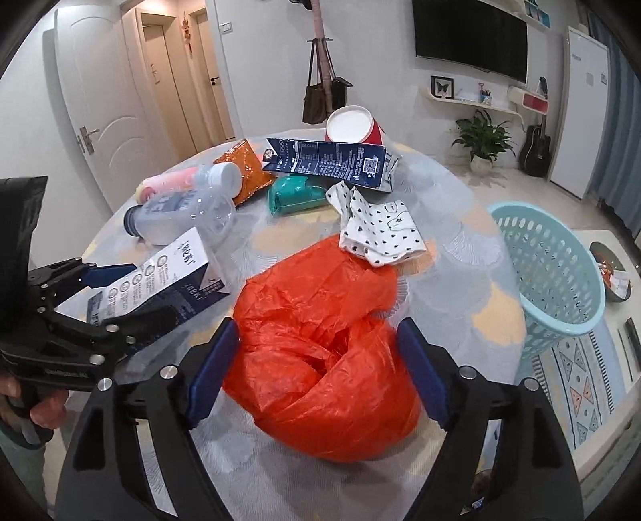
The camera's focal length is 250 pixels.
is the surface at (380, 163) more distant from the lens than the surface at (397, 79)
Return JSON. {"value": false}
the depth at the orange plastic bag at (325, 353)? In metres, please. Return JSON. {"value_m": 0.103}
Would the surface at (321, 419) be farther from the viewpoint than the teal packet at (295, 194)? Return JSON. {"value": false}
Looking at this photo, what's the depth of the dotted paper at (377, 225)? In metres, please. Return JSON. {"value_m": 0.169}
is the orange wrapper at (244, 172) further away than 0.5 m from cam
Return JSON. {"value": false}
Distance from camera to the surface at (289, 219) minus distance to the surface at (402, 206): what is it? In metres, please. Return JSON. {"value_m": 0.045}
is the surface at (297, 144) nearer to camera compared to the surface at (218, 284)
Return JSON. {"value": false}
